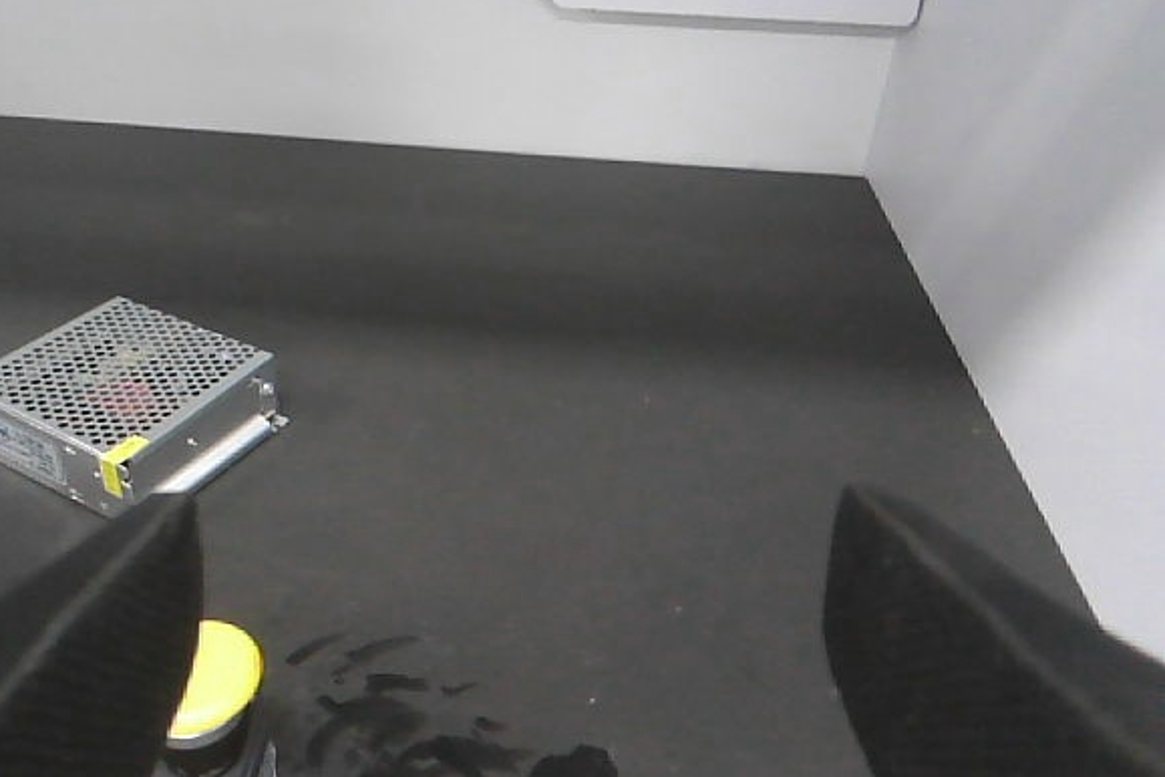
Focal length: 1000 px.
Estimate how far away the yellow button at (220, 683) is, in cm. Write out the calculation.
Real size ≈ 3.0 cm
Edges: (206, 731), (237, 629)
Size in the image = sqrt((237 - 206)^2 + (731 - 629)^2) = 107 px
Depth = focal length * real size / size in the image = 1000 * 3.0 / 107 = 28.0 cm
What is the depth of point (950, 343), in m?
0.599
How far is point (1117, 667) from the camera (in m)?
0.080
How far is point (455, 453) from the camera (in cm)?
49.9
